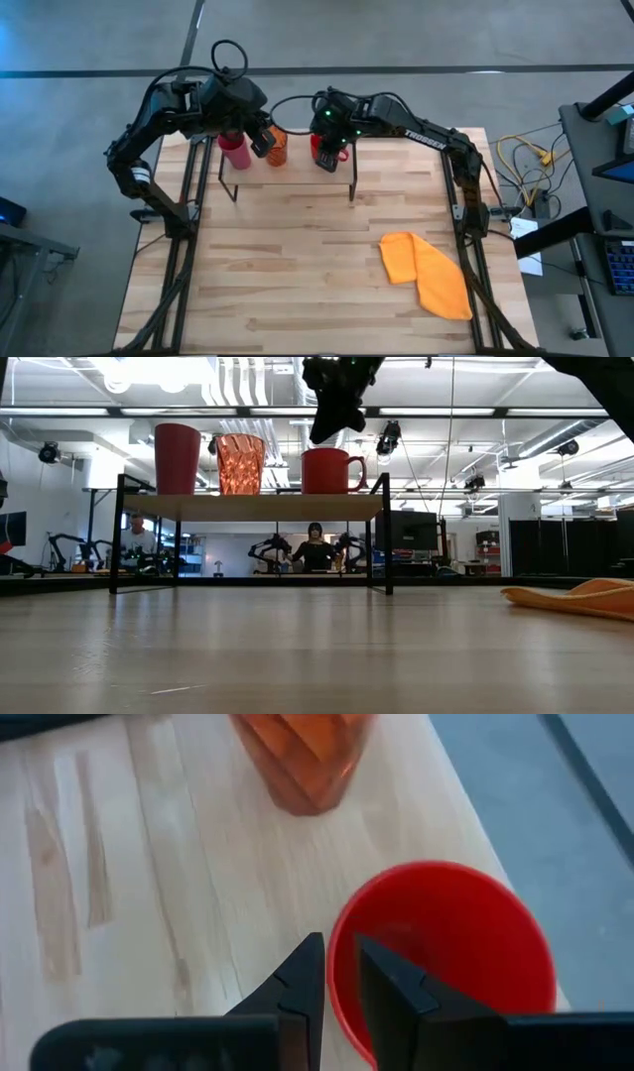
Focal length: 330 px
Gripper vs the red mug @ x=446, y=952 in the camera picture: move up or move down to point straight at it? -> down
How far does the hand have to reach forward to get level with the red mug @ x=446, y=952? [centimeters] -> 5.5
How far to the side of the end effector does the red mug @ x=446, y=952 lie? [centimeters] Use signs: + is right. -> 5.9
